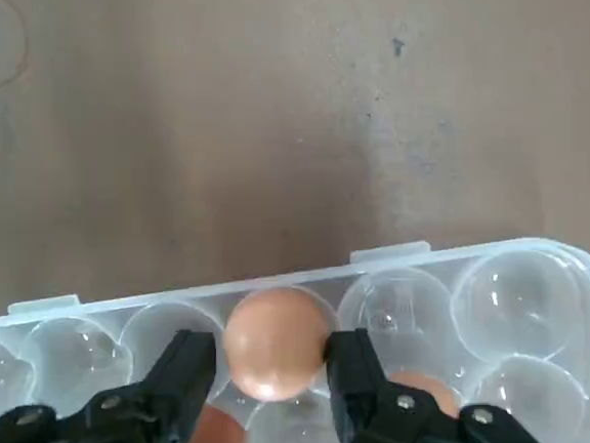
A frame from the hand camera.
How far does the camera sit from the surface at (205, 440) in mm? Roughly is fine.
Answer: Roughly 163 mm from the viewpoint.
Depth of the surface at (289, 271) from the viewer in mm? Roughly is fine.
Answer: About 189 mm from the camera.
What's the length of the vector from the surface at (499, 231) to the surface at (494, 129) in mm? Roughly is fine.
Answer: About 46 mm apart.
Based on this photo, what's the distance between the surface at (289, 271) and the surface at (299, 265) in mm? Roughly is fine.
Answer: The distance is about 6 mm.
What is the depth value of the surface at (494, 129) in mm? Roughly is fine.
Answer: The surface at (494, 129) sits about 173 mm away.
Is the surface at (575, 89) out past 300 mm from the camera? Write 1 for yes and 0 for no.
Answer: 0
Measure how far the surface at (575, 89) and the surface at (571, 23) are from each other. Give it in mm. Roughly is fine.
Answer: Around 27 mm, point to point.
